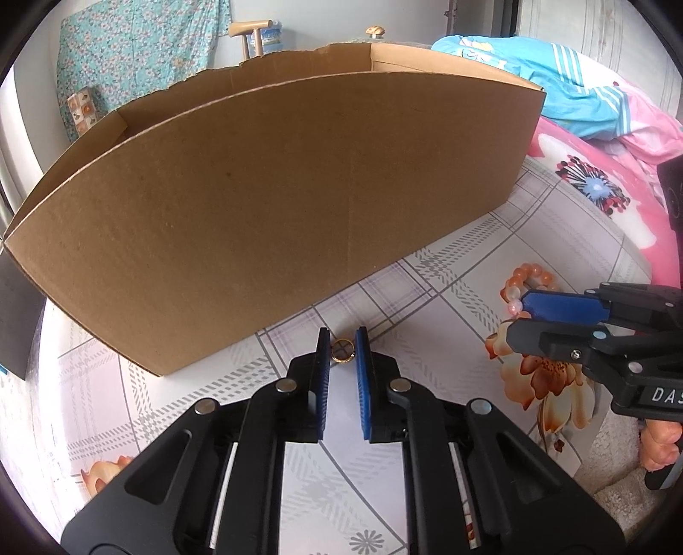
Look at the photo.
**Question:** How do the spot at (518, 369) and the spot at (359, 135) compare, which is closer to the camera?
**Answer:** spot at (359, 135)

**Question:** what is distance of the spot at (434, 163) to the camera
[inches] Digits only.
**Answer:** 4.3

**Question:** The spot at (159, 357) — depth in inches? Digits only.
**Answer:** 4.0

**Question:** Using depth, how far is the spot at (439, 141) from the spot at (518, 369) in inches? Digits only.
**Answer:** 5.0

